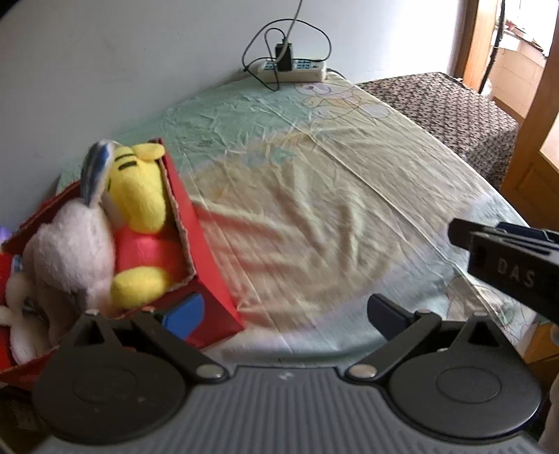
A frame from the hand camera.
can see the white plush rabbit: yes
measured depth of point x=356, y=38 (centimetres): 66
